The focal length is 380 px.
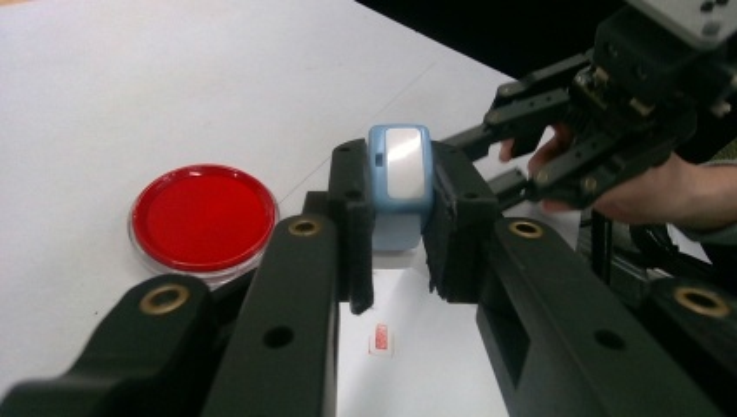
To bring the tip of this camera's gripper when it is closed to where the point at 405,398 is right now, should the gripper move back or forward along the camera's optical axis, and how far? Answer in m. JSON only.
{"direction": "forward", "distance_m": 0.081}

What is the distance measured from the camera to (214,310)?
6.6cm

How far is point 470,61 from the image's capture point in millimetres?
475

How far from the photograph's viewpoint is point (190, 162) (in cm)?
25.2

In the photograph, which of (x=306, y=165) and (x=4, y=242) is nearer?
(x=4, y=242)

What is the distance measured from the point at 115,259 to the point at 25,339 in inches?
1.89

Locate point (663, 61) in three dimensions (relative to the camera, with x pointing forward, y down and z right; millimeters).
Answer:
(164, -65, 129)

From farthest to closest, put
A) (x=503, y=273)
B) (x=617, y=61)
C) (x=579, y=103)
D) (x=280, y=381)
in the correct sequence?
(x=579, y=103), (x=617, y=61), (x=503, y=273), (x=280, y=381)

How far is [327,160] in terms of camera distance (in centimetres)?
28.9

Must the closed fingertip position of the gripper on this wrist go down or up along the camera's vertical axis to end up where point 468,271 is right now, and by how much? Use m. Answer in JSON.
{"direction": "down", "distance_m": 0.020}

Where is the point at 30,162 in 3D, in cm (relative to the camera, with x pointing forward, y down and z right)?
(22.0, -2.7, -19.8)

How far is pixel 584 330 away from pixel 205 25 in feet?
1.370

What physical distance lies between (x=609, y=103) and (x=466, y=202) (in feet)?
0.539

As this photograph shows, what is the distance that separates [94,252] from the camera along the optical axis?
0.196 meters

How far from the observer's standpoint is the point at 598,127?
0.663ft

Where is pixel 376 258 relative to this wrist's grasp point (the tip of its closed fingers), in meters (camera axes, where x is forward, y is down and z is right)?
(0.009, 0.020, -0.002)

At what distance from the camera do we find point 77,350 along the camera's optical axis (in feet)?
0.543

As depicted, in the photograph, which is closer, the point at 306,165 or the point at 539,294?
the point at 539,294

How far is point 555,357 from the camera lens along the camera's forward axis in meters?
0.054

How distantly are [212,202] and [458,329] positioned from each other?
16.2 centimetres

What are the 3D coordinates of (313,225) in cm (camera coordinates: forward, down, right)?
(8.0, 0.3, -1.2)

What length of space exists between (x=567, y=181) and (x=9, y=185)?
11.83 inches

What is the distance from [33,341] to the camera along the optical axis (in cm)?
16.3

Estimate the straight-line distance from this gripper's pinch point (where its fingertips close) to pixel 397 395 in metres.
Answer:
0.128

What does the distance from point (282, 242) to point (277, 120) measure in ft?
0.815

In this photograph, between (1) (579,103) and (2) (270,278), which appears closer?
(2) (270,278)

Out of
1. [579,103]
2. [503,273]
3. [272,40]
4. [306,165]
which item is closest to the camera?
[503,273]
